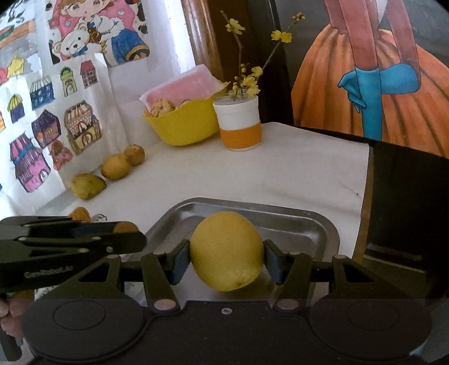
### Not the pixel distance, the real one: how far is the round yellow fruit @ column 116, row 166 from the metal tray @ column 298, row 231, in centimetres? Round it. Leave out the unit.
35

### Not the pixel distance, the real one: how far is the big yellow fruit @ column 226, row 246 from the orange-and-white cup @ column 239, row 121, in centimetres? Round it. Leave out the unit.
28

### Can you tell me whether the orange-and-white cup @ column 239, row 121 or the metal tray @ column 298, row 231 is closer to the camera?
metal tray

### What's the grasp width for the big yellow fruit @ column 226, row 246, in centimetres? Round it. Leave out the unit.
5

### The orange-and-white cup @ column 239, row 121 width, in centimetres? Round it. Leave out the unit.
7

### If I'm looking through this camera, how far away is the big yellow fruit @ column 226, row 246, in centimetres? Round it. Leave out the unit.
12

